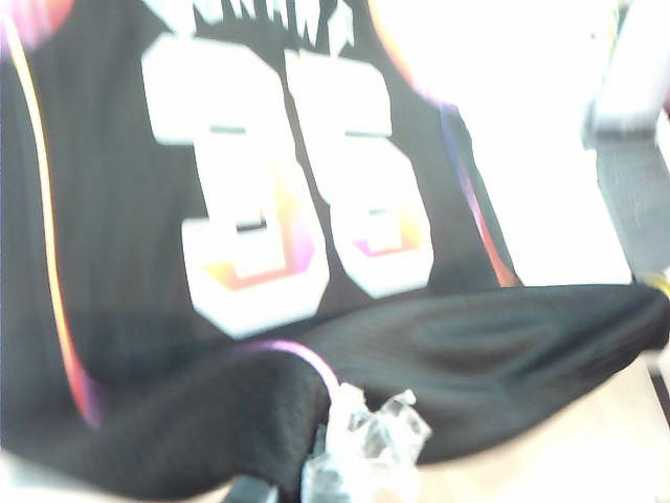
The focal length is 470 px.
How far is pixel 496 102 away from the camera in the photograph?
58.0 centimetres

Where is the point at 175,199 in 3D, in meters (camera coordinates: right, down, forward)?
(-0.103, -0.033, 0.291)

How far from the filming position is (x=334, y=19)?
43.7 cm

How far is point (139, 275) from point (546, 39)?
0.724m

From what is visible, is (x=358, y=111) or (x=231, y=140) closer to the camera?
(x=231, y=140)

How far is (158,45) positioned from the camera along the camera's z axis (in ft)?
1.037

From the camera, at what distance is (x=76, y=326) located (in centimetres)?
24.0

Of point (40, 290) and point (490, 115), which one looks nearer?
point (40, 290)

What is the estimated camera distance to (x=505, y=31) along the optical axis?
0.655m

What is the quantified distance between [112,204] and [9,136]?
58mm

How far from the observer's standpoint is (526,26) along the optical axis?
704 mm

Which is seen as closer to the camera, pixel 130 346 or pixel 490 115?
pixel 130 346

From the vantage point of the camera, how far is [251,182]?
1.078 feet

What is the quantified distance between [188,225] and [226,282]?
0.136 ft

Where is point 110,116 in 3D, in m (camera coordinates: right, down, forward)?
(-0.138, -0.081, 0.283)

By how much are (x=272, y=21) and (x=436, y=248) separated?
23.6cm

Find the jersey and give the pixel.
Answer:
(209,419)

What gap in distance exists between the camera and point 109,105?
284mm
